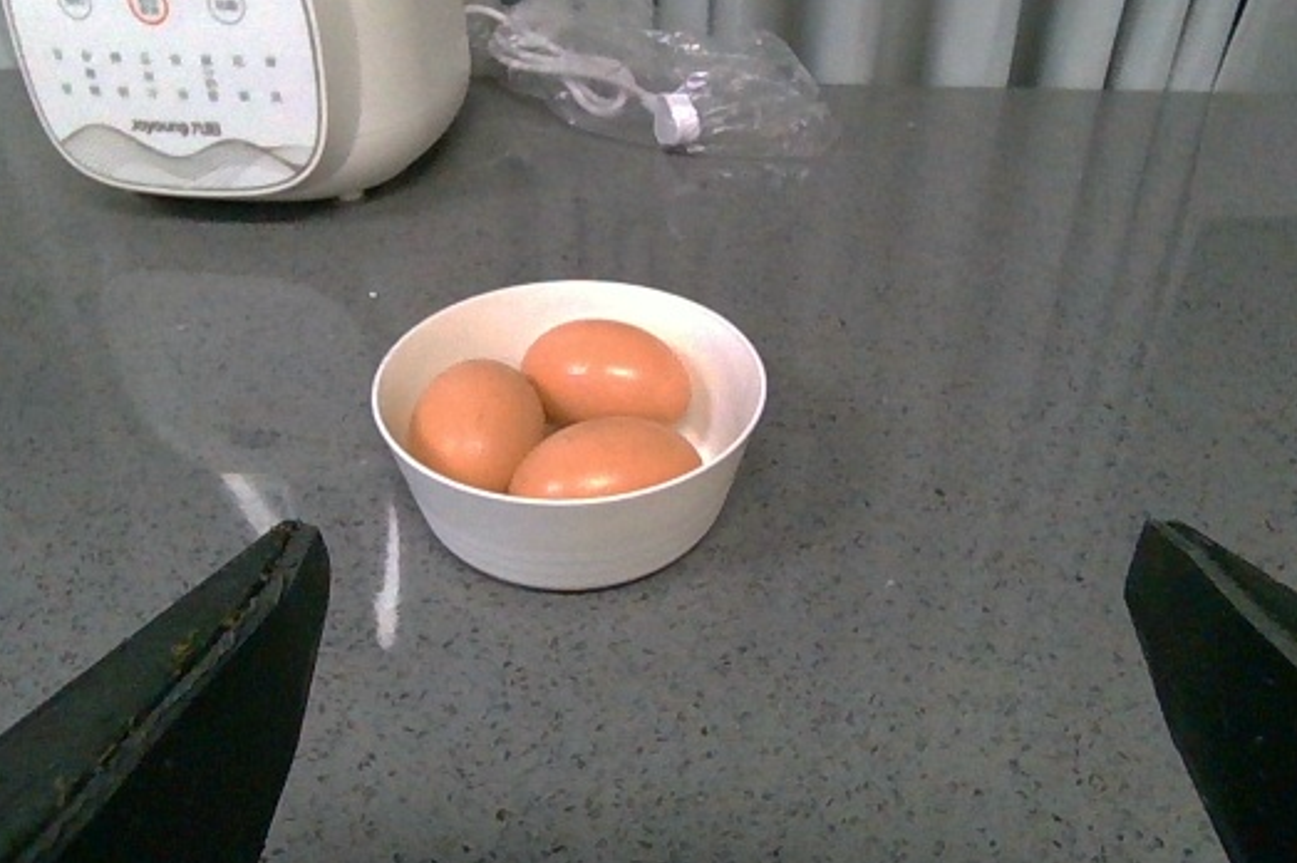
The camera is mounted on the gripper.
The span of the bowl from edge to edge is 11 centimetres.
